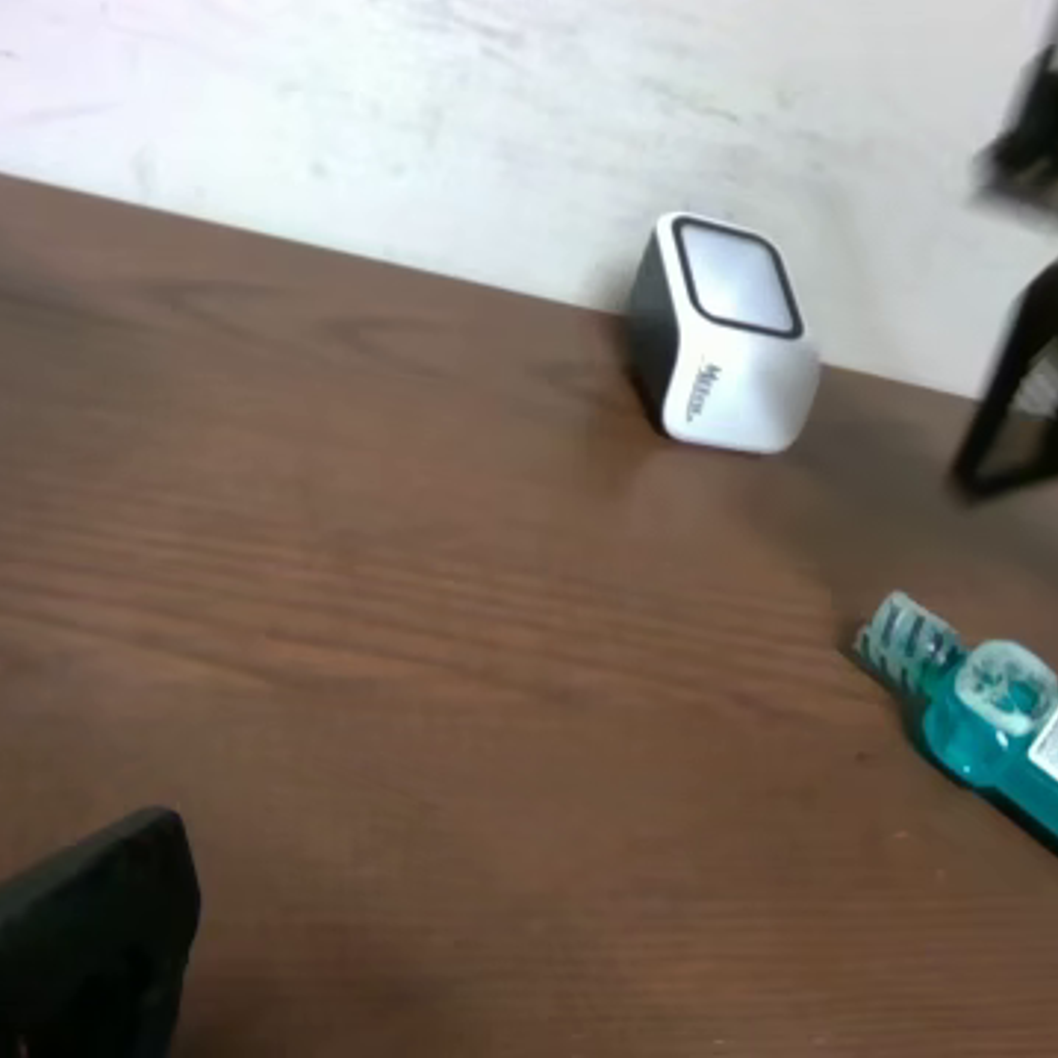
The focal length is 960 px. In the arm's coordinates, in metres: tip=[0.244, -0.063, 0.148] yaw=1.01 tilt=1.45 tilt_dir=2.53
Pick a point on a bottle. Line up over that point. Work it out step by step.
Bottle: at (1006, 732)
Spot straight below the gripper: below the image
Gap right in the image ≈ 0.186 m
Gap up in the image ≈ 0.194 m
Image right, in the arm's axes = (cos(yaw), sin(yaw)) = (cos(1.01), sin(1.01)) = (0.532, 0.847)
Image up, in the arm's axes = (-sin(yaw), cos(yaw)) = (-0.847, 0.532)
Move = gap right · image right + gap up · image up = 0.186 · (0.532, 0.847) + 0.194 · (-0.847, 0.532) = (-0.065, 0.261) m
Target = tip + move = (0.244, -0.063) + (-0.065, 0.261) = (0.179, 0.198) m
Length of the move = √((-0.065)² + 0.261²) = 0.269 m
Lined up already (within 0.02 m)? 0.269 ≥ 0.02, so no
